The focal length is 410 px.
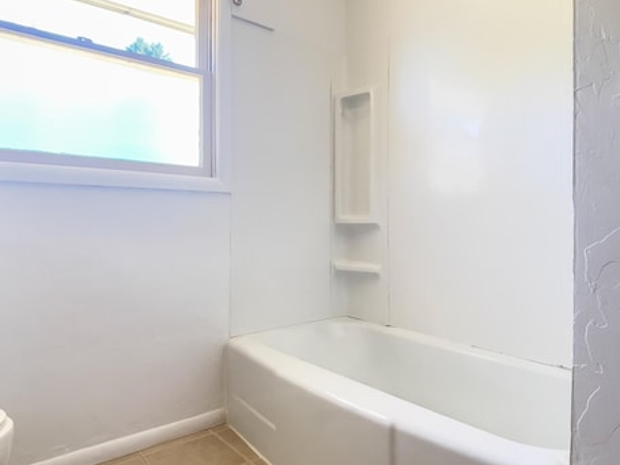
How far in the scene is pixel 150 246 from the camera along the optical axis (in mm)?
1858

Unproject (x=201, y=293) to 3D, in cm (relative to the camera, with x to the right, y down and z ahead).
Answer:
(-52, 29, 201)

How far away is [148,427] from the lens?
73.6 inches

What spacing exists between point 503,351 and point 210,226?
1.47 meters

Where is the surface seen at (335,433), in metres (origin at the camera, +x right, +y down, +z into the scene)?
(0.09, 0.67, 1.38)

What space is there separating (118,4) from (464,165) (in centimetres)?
175

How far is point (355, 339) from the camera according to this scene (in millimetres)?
2283

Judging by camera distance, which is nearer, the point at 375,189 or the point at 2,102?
the point at 2,102

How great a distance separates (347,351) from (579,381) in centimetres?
182

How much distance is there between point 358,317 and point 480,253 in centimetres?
89

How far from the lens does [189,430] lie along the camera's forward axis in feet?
6.46

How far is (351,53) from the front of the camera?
8.05 feet

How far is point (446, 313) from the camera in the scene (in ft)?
6.49

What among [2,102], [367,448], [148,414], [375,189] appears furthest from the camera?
[375,189]

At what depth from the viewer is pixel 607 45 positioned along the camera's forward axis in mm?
484

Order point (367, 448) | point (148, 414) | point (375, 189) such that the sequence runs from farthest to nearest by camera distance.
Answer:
1. point (375, 189)
2. point (148, 414)
3. point (367, 448)

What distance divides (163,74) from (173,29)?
0.82 ft

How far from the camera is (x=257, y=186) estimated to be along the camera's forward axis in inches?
85.8

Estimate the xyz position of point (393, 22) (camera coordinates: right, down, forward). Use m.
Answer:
(0.46, -1.15, 2.18)

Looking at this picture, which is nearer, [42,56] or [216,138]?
[42,56]

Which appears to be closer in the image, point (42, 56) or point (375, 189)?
point (42, 56)

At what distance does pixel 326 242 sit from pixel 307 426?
1167 mm

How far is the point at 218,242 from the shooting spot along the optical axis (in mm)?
2054
